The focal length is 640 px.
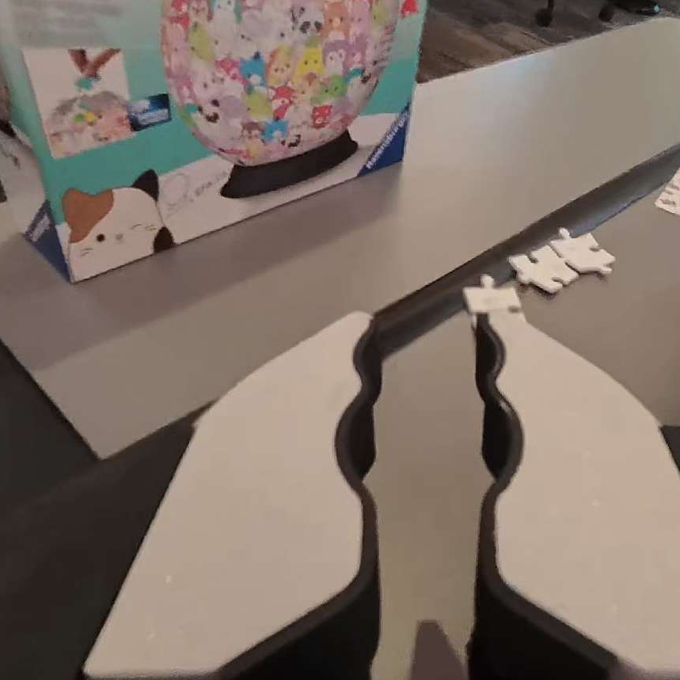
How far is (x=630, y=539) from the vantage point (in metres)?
0.07

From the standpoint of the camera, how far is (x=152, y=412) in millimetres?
232

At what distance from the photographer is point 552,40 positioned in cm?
251.1

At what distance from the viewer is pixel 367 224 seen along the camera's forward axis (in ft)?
1.06

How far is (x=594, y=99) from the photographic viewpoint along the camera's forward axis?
463 mm

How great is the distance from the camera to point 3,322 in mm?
262

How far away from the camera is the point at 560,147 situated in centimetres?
40.1

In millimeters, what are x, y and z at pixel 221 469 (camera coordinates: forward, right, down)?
(89, -15, 18)

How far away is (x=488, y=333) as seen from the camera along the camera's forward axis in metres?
0.12

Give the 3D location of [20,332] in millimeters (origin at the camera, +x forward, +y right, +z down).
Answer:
(259, -115, -2)

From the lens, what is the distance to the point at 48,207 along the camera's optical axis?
256mm
